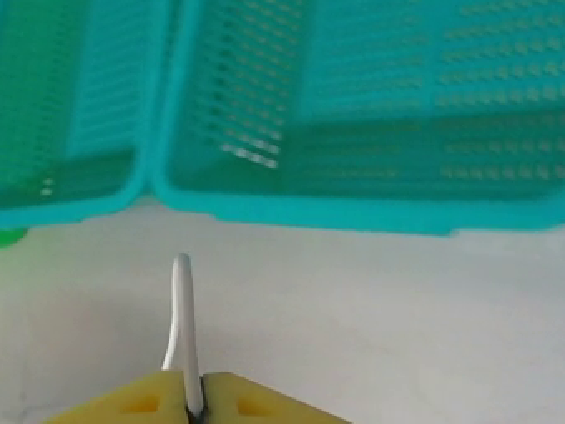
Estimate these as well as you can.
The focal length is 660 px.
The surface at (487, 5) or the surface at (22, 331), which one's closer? surface at (487, 5)
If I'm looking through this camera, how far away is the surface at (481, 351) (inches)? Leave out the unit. 14.8
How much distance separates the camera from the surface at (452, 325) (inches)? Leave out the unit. 15.3
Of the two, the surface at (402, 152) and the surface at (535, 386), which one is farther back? surface at (402, 152)
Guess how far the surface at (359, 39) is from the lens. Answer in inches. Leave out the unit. 18.4
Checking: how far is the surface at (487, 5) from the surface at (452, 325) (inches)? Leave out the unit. 7.7
